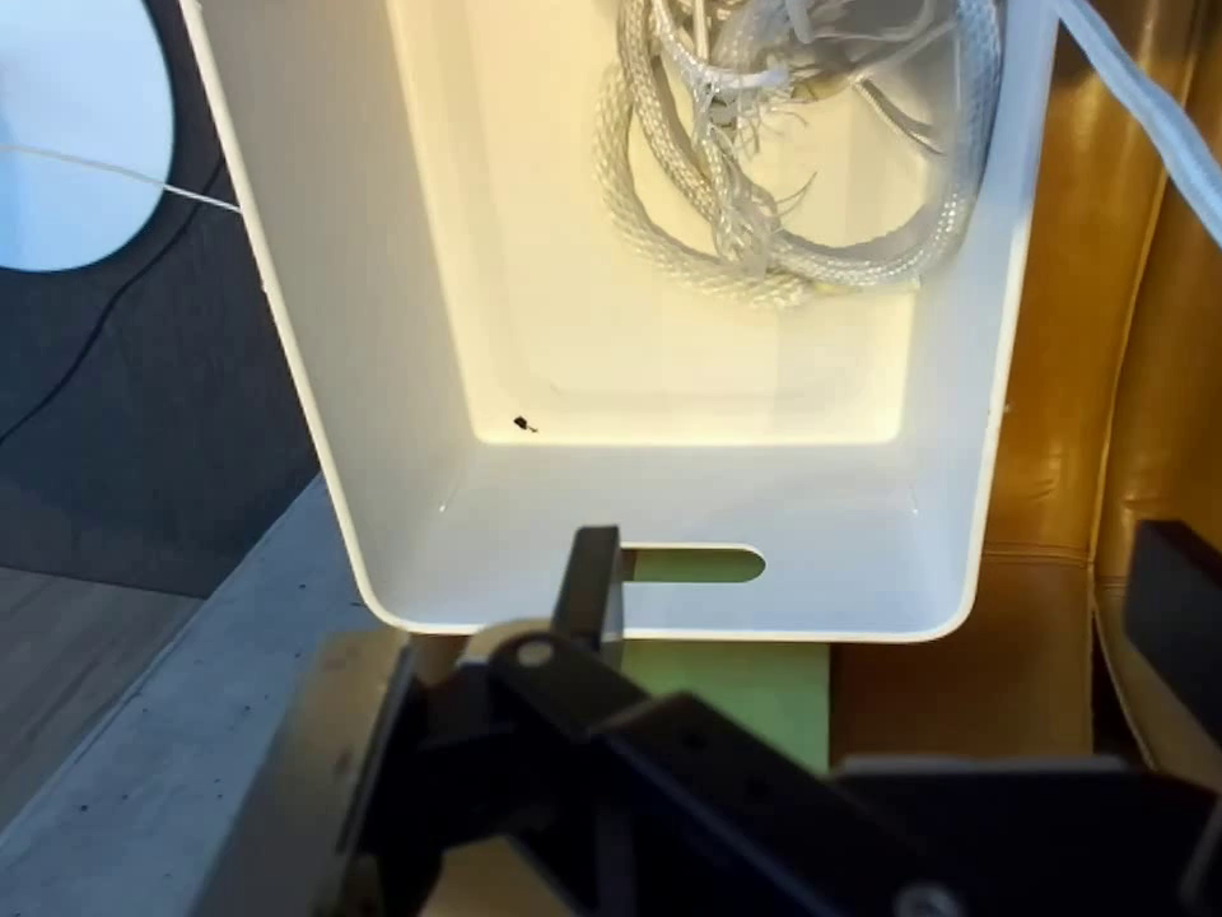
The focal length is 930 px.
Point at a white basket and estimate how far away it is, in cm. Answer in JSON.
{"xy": [783, 434], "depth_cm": 55.3}
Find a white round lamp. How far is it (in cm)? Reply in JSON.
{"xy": [26, 71], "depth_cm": 120.2}
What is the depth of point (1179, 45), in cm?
42.7
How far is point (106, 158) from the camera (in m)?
1.25
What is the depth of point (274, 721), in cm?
72.3
